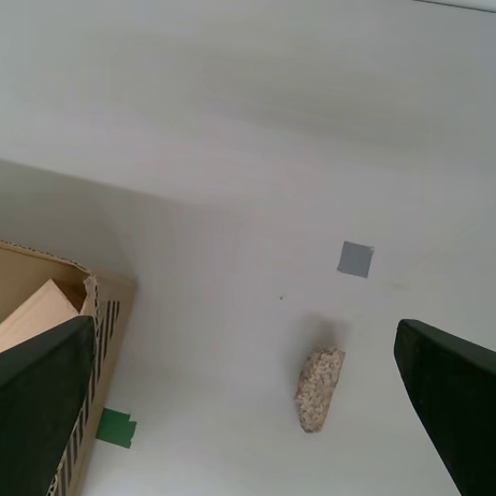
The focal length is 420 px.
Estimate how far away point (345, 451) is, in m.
0.327
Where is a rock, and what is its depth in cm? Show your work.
Pixel: (321, 370)
Edges: (302, 428), (328, 347)
Size in the image = sqrt((328 - 302)^2 + (428 - 347)^2) = 85 px
Real size ≈ 6.5 cm
Depth = focal length * real size / size in the image = 420 * 6.5 / 85 = 32.1 cm
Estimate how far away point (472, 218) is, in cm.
33.8
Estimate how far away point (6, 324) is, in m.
0.315
